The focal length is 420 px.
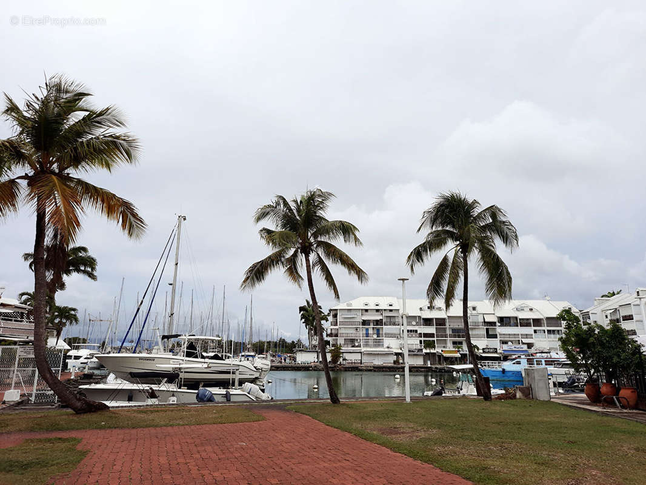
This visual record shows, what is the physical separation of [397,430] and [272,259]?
9728 millimetres

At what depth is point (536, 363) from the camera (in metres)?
54.3

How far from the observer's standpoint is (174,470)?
7699 mm

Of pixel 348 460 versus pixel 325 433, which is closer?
pixel 348 460

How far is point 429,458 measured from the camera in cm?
875

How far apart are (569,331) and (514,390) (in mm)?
4657

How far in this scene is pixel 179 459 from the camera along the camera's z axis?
8.50 meters

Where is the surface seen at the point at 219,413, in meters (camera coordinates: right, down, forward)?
(-3.60, 5.96, 14.73)

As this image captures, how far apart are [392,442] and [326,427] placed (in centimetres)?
320

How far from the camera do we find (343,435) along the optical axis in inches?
456

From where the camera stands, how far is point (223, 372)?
29.8 metres

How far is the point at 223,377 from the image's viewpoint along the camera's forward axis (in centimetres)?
2989

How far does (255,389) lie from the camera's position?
1070 inches

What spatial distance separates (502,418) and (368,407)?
5200mm

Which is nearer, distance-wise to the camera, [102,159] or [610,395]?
[102,159]

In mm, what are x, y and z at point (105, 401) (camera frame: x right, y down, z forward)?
(-11516, 8432, 22438)

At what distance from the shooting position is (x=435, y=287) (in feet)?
71.8

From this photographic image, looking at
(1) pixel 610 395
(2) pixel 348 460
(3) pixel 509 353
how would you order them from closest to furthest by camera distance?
1. (2) pixel 348 460
2. (1) pixel 610 395
3. (3) pixel 509 353

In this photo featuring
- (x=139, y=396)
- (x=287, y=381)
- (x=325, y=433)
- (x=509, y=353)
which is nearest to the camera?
(x=325, y=433)

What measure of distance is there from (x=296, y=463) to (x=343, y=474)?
3.99 feet

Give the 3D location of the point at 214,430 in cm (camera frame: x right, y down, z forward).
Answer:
(-302, 522, 1173)

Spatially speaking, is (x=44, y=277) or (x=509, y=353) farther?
(x=509, y=353)

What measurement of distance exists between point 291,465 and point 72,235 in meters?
8.11
